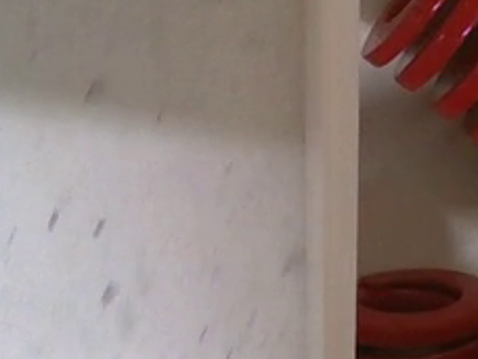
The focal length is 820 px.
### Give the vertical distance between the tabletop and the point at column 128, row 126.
It's 0.0 cm up.

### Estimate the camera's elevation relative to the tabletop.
The camera is at 14.7 cm.

